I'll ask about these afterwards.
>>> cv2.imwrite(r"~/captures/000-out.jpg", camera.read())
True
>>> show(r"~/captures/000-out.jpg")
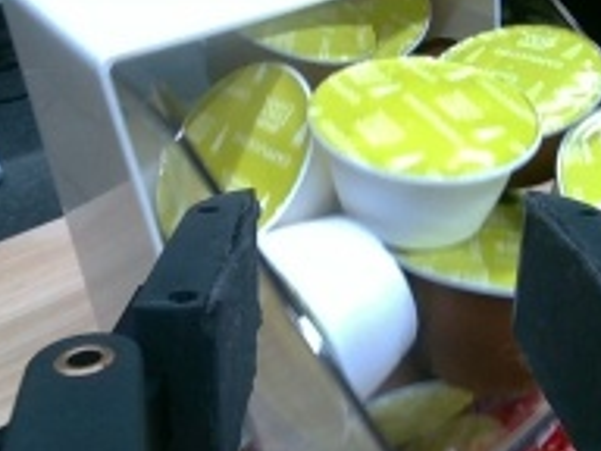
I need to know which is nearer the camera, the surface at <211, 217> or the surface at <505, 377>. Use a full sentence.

The surface at <211, 217> and the surface at <505, 377> differ in depth, and the closer of them is the surface at <211, 217>.

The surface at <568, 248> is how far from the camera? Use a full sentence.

The surface at <568, 248> sits 0.08 m from the camera.

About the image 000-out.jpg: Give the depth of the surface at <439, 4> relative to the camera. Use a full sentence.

The depth of the surface at <439, 4> is 0.23 m.

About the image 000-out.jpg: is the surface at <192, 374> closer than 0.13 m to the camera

yep

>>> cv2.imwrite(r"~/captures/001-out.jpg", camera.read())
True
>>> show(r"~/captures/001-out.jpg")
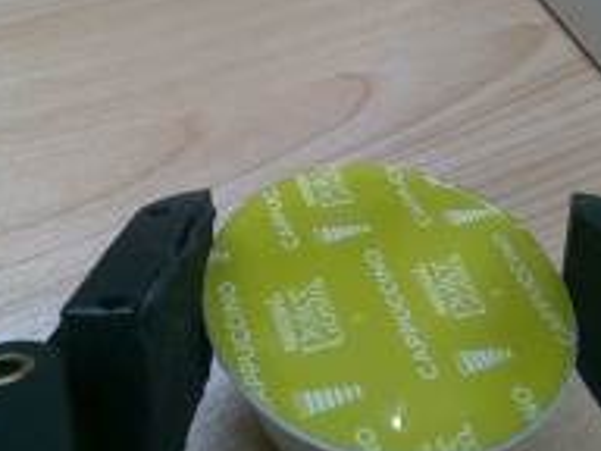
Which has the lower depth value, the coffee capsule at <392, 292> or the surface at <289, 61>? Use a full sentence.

In this photo, of the coffee capsule at <392, 292> and the surface at <289, 61>, the one closer to the camera is the coffee capsule at <392, 292>.

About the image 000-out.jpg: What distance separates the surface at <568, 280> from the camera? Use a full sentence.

Looking through the camera, the surface at <568, 280> is about 0.08 m away.

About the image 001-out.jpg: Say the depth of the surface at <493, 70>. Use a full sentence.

The surface at <493, 70> lies at roughly 0.16 m from the camera.

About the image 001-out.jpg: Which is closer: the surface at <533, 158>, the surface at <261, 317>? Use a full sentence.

Comparing how far the surface at <533, 158> and the surface at <261, 317> are from the camera, the nearer is the surface at <261, 317>.

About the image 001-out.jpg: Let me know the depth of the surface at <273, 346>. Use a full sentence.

The camera is separated from the surface at <273, 346> by 0.08 m.

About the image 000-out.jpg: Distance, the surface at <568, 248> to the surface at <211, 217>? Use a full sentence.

The surface at <568, 248> and the surface at <211, 217> sit about 0.05 m from each other.

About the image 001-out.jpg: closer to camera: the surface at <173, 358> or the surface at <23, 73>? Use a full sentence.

The surface at <173, 358> and the surface at <23, 73> differ in depth, and the closer of them is the surface at <173, 358>.

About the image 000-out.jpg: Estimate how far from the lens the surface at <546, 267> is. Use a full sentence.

Along the camera's viewing axis, the surface at <546, 267> is 0.09 m out.

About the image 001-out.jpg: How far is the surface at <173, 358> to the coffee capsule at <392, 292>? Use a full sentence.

The coffee capsule at <392, 292> lies at a distance from the surface at <173, 358> of about 0.03 m.

